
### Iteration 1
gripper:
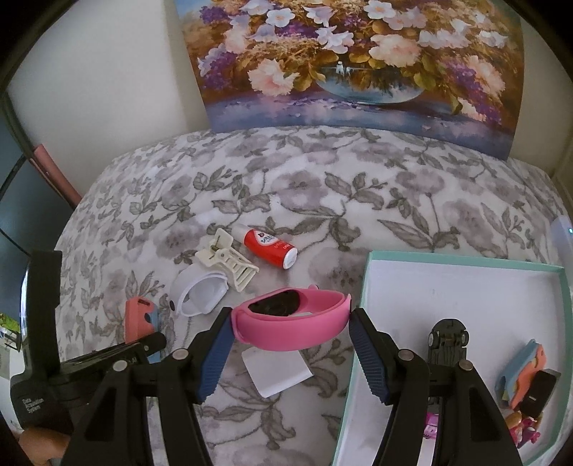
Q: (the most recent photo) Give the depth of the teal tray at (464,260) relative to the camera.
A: 15.5 cm.

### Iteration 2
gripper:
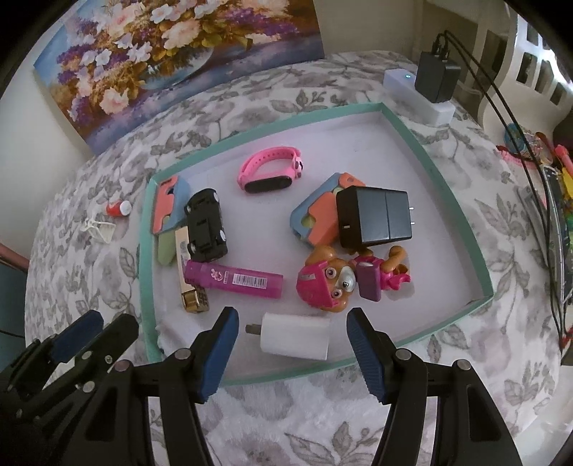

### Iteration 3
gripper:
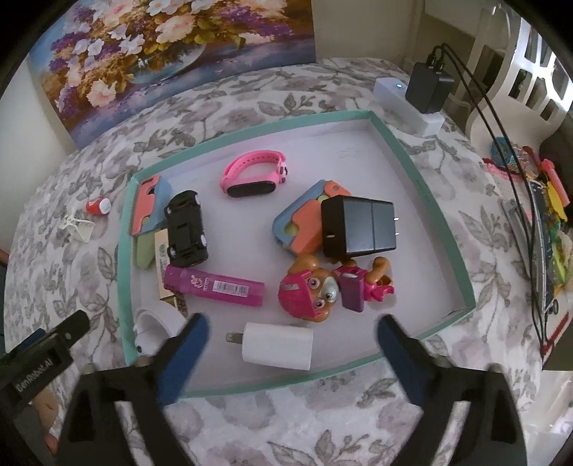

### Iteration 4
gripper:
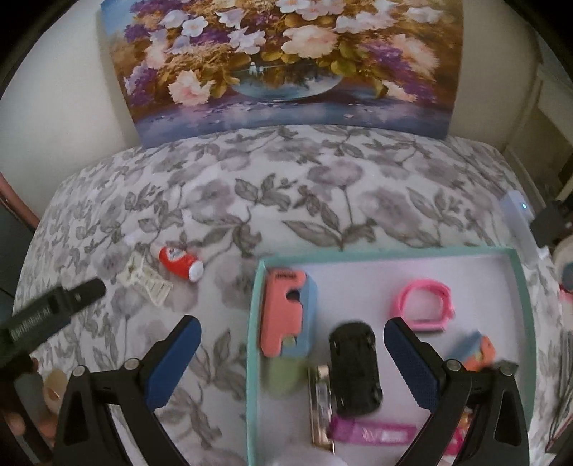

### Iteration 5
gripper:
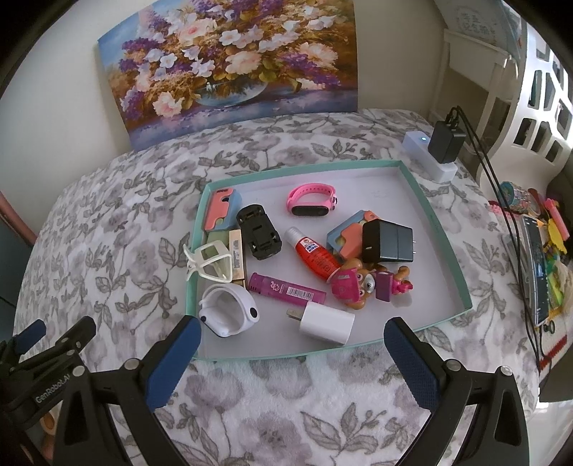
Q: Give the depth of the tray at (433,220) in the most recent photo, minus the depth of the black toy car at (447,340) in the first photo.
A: 10.8 cm.
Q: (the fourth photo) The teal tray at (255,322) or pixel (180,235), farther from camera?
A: Pixel (180,235).
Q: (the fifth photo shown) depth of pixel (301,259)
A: 23.7 cm.
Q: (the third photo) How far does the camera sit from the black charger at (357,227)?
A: 14.1 cm.
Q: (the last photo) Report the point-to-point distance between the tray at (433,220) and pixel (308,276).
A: 17.6 cm.
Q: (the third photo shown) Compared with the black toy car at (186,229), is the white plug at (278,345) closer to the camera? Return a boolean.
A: True
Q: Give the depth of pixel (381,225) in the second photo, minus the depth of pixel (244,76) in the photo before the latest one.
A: -11.2 cm.
